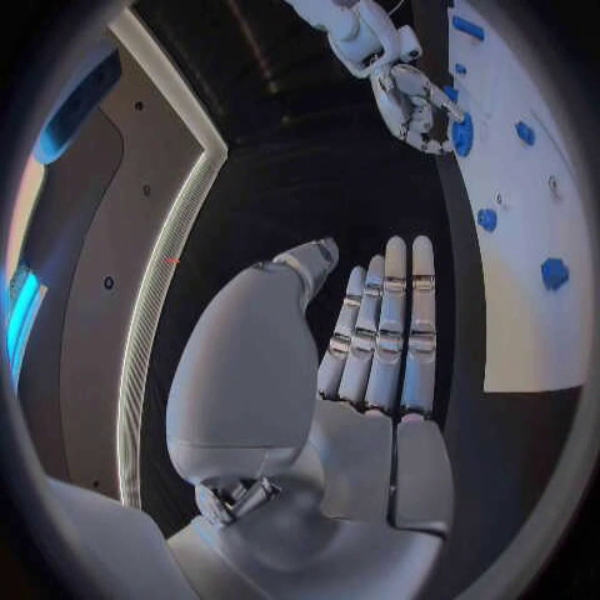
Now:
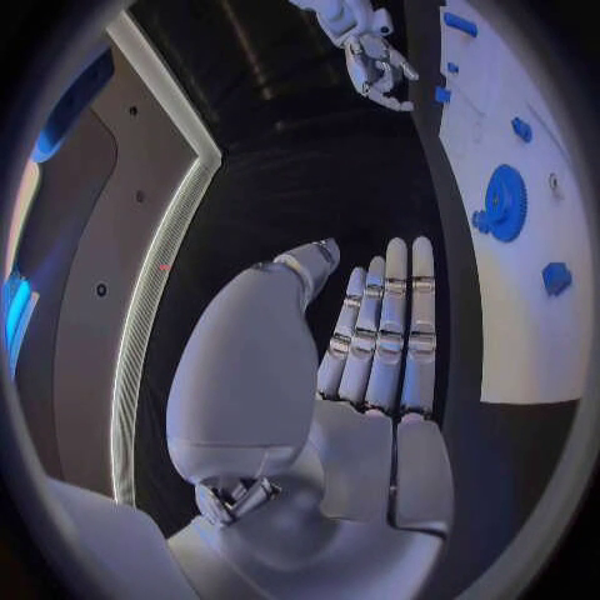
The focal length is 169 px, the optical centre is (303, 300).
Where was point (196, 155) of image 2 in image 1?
[203, 149]
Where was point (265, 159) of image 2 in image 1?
[272, 153]
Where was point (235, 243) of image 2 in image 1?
[242, 236]
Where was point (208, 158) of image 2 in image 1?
[214, 151]
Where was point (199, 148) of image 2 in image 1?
[205, 141]
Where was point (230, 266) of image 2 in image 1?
[237, 259]
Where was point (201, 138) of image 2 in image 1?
[208, 132]
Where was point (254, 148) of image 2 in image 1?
[260, 141]
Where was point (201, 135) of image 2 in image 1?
[207, 129]
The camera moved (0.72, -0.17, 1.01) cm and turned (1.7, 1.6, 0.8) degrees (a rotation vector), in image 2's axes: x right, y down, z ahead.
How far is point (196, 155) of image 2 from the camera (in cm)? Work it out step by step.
In image 1: (203, 149)
Lens distortion: too large to triangulate
Estimated depth ≈ 110.6 cm
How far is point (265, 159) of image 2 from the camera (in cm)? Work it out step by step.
In image 1: (272, 153)
Lens distortion: too large to triangulate
Estimated depth ≈ 103.8 cm
